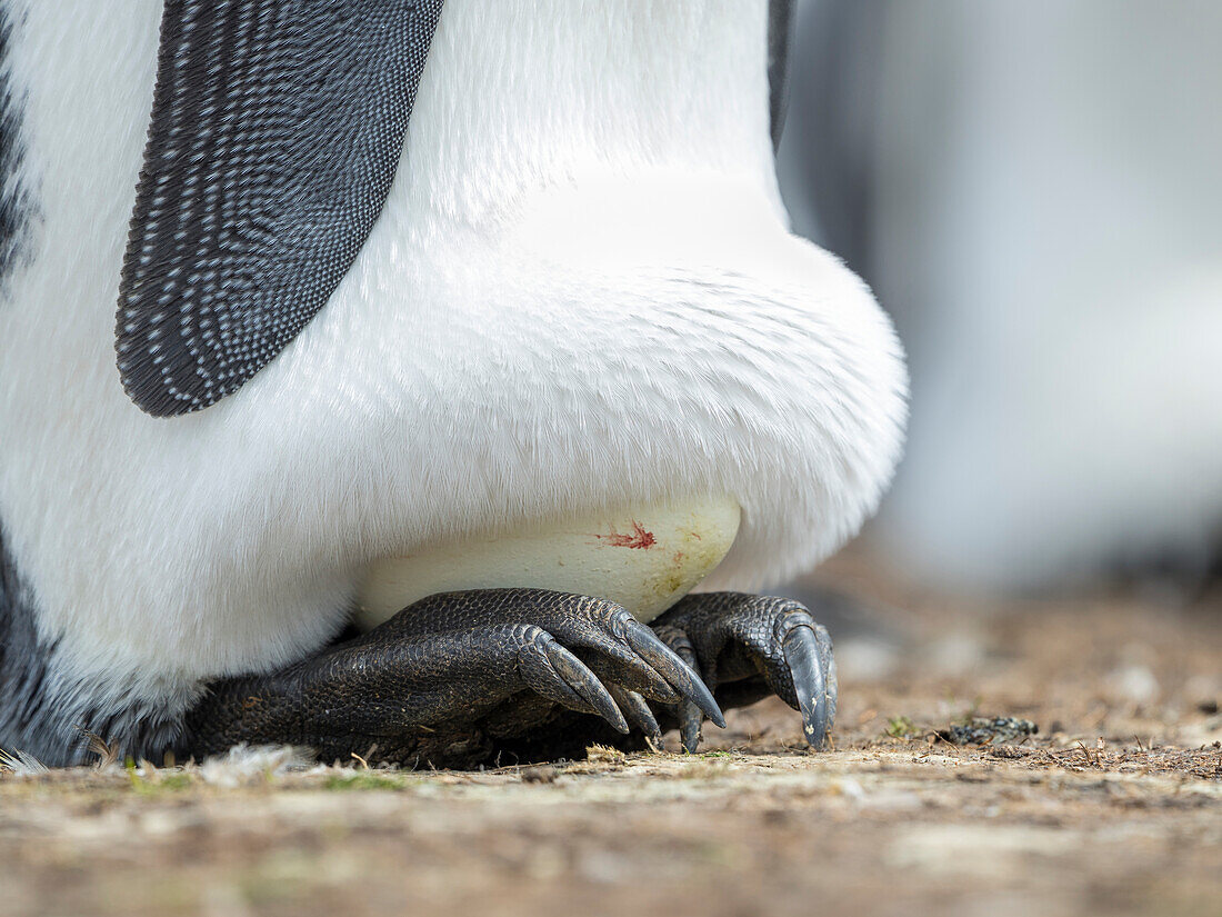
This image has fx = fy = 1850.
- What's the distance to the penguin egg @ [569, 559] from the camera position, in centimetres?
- I'd say 48.4 cm.
